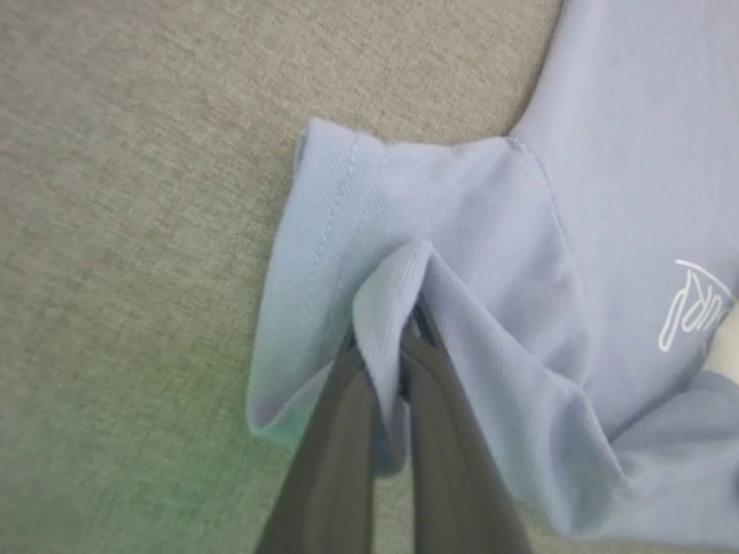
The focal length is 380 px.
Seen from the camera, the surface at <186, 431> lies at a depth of 89 mm.
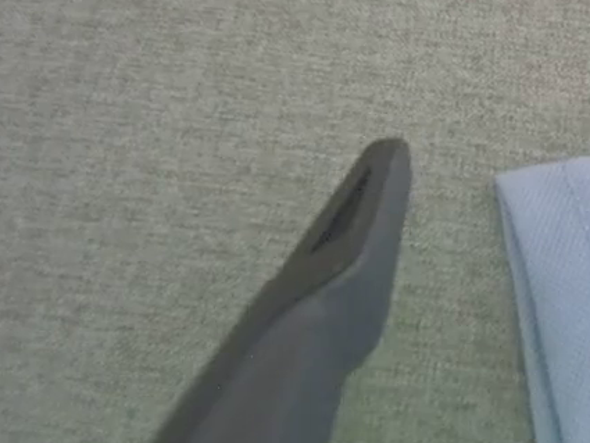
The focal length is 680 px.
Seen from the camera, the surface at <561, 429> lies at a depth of 112 mm.
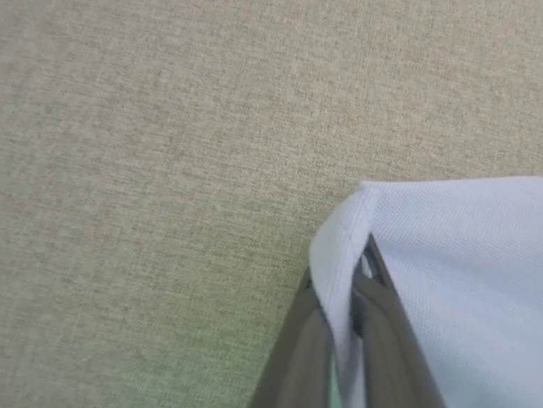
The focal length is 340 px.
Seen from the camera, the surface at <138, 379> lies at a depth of 115 mm.
